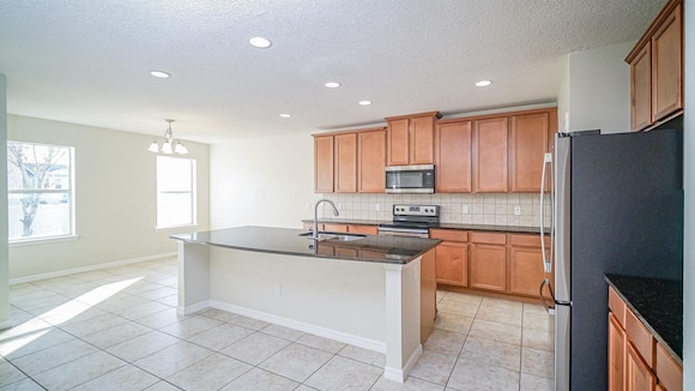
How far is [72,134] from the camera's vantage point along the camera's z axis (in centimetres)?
515

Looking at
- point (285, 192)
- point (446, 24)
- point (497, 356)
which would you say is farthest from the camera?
point (285, 192)

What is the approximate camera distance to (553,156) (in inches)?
84.5

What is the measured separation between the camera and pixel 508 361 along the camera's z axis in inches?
96.9

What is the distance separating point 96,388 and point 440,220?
4.15m

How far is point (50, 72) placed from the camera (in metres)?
3.00

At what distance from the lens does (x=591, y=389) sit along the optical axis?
182 cm

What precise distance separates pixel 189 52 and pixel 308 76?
1.04 meters

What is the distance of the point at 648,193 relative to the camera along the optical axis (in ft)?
5.59

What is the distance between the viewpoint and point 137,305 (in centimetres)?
377

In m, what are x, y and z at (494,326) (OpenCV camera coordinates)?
(1.49, 1.33, 3.10)

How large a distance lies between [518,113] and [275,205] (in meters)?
4.67

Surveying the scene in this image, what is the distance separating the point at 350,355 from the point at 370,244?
3.08 feet

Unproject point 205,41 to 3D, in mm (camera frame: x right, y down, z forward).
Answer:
(-1069, -1160, 2346)

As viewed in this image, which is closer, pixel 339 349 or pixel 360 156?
pixel 339 349

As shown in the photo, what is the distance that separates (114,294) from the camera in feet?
13.7

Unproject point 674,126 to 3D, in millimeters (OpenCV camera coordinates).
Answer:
(2279, -481, 2129)

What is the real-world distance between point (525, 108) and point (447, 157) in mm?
1157

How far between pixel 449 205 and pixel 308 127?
2.80m

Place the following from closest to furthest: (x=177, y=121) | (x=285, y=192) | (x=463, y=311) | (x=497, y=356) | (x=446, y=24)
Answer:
(x=446, y=24), (x=497, y=356), (x=463, y=311), (x=177, y=121), (x=285, y=192)

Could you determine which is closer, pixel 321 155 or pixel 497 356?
pixel 497 356

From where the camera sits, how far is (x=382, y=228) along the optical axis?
4611mm
